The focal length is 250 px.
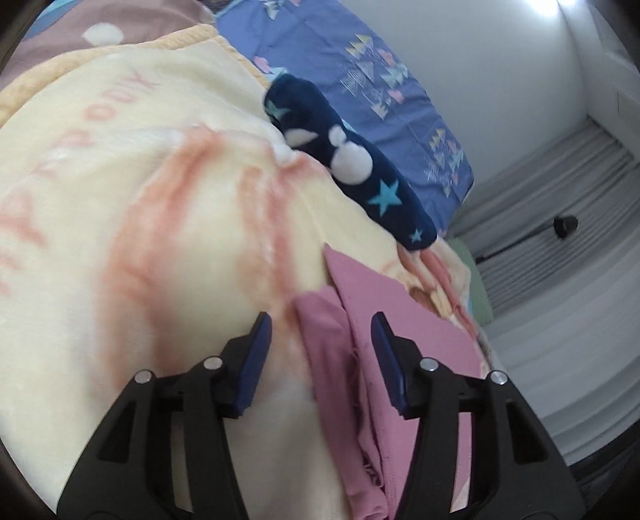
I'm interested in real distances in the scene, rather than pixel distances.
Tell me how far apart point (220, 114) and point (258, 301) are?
18.3 centimetres

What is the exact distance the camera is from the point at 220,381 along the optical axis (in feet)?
0.22

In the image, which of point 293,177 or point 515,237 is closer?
point 293,177

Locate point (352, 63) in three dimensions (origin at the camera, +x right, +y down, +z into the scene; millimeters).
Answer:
(119, -725, 720)

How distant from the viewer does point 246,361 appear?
79 mm

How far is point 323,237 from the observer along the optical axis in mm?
213

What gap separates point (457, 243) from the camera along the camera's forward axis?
132.3 cm

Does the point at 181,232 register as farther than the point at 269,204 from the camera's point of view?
No

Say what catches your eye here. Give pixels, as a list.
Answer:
- white wall (500,80)

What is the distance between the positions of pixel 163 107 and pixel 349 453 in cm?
27.3

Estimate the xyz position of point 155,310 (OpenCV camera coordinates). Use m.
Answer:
(-0.068, 0.024, 0.081)

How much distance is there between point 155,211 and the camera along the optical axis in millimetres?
103

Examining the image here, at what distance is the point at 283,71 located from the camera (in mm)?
654

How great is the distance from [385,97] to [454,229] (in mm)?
1078

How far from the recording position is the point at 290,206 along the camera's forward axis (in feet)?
0.64

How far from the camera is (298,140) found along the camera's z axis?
30.2 cm

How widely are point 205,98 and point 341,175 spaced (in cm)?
20.8

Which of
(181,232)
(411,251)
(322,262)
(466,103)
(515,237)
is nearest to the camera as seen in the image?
(181,232)
